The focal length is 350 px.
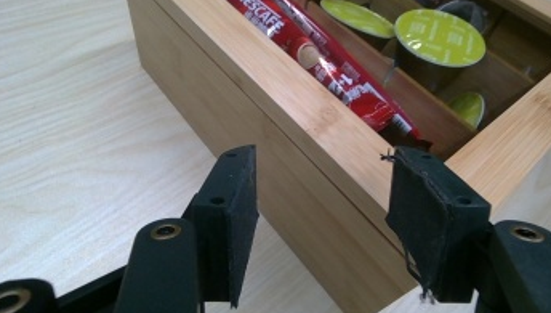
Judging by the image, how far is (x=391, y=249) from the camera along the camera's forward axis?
104 millimetres

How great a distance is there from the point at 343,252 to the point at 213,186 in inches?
3.43

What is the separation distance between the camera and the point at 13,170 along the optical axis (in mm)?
204

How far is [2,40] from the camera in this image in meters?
0.266

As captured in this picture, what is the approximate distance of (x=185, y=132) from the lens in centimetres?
23.5

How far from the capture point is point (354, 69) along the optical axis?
0.183 m

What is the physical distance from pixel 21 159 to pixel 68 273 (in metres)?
0.079

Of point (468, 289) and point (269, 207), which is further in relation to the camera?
point (269, 207)

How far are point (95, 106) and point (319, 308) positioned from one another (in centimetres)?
19.1

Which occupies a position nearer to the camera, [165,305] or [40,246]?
[165,305]

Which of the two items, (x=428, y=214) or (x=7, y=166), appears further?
(x=7, y=166)

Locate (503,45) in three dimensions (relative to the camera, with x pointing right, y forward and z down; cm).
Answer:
(17.3, 25.2, -8.4)

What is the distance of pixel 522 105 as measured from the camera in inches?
6.15

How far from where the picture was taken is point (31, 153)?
0.695ft

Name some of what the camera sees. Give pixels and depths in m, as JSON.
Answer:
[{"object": "green capsule", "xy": [439, 37], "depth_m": 0.194}, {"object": "box wall", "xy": [277, 109], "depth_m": 0.140}, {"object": "red sticks", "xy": [309, 48], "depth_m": 0.172}]

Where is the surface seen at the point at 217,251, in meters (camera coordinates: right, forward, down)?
(-0.012, 0.076, 0.020)

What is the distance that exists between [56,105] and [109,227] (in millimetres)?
101

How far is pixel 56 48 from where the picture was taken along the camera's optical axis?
267 mm
